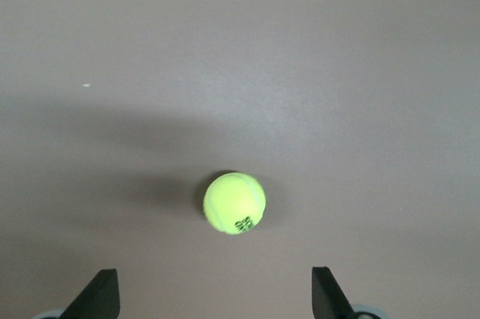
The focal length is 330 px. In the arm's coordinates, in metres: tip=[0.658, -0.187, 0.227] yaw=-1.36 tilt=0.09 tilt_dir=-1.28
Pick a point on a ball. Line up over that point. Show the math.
Ball: pixel (235, 203)
Going straight down, the gripper lands at: (209, 188)
Offset right in the picture ~ 0.028 m
Offset up in the picture ~ -0.013 m
Picture right, in the arm's axes = (cos(yaw), sin(yaw)) = (cos(-1.36), sin(-1.36)) = (0.209, -0.978)
Picture up, in the arm's axes = (-sin(yaw), cos(yaw)) = (0.978, 0.209)
Move = offset right * picture right + offset up * picture up = 0.028 * (0.209, -0.978) + (-0.013) * (0.978, 0.209) = (-0.007, -0.030) m
Goal = tip + move = (0.658, -0.187) + (-0.007, -0.030) = (0.651, -0.217) m
Length of the move = sqrt((-0.007)**2 + (-0.030)**2) = 0.031 m
Lined up before moving (within 0.02 m)? 0.031 >= 0.02, so no
